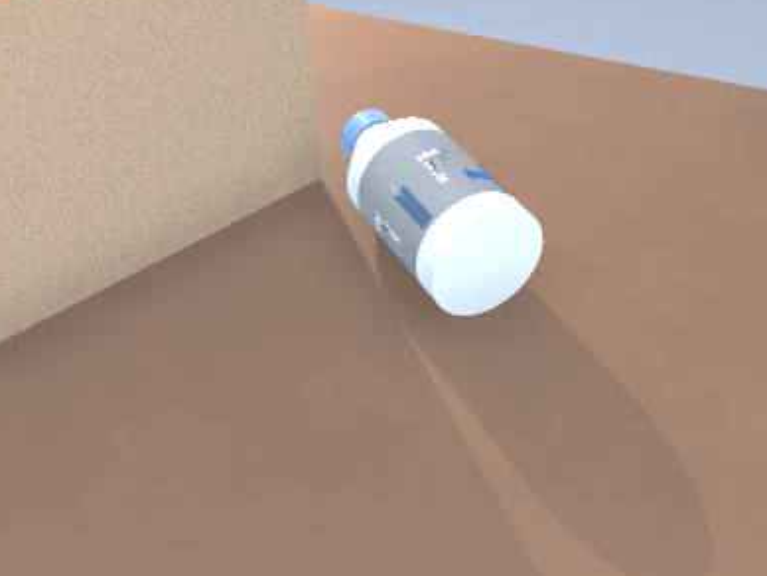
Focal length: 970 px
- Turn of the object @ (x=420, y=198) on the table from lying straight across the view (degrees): 63
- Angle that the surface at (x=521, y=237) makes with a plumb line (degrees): 0
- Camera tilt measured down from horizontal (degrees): 42
